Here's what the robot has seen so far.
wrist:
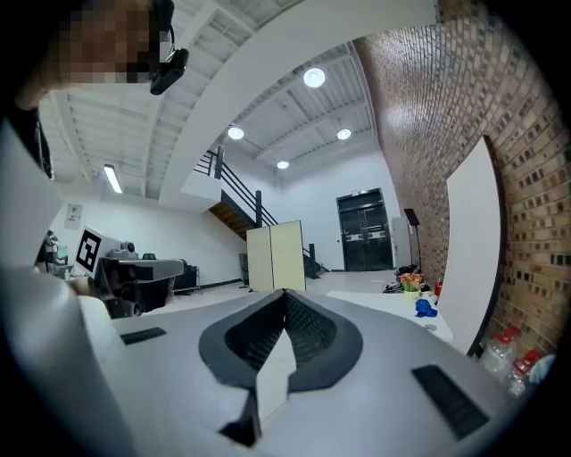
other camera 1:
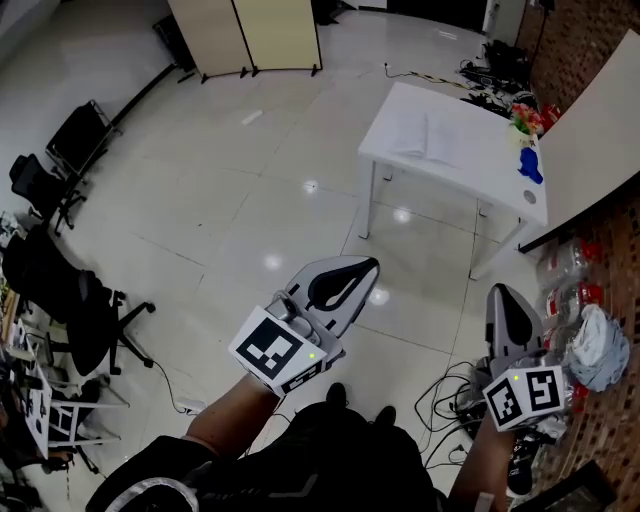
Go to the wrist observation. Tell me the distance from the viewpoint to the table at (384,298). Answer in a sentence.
The depth of the table at (384,298) is 0.78 metres.

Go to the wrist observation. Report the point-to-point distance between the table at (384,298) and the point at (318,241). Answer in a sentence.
The segment joining the table at (384,298) and the point at (318,241) has a length of 5.34 metres.

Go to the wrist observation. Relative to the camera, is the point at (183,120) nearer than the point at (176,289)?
yes

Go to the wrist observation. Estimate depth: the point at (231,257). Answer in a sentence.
The distance from the camera to the point at (231,257) is 4.73 metres.

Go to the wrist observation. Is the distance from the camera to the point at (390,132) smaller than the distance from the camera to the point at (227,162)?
yes

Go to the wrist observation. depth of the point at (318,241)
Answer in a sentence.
From where the picture was taken, the point at (318,241) is about 6.06 metres away.

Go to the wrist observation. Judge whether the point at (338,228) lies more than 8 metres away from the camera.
no

